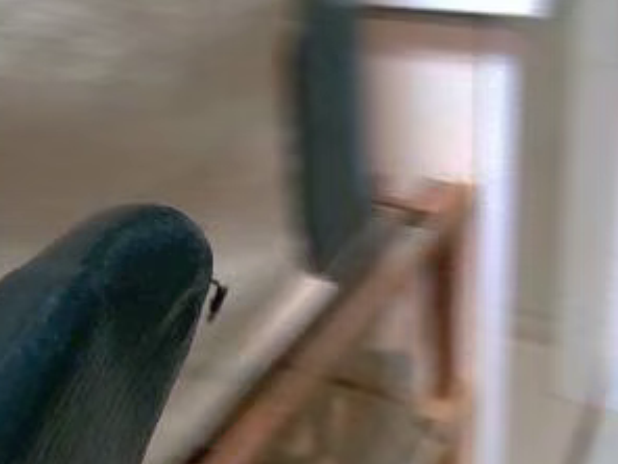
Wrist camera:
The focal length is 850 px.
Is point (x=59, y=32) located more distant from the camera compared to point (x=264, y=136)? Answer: No
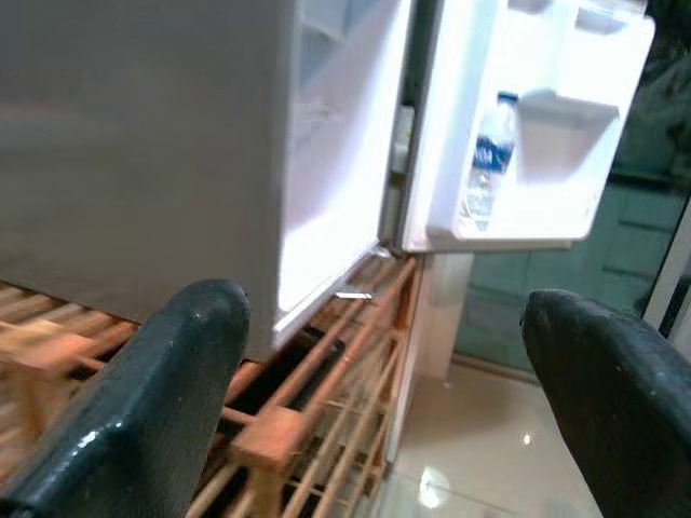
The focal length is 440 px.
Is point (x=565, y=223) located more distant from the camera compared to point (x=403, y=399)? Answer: No
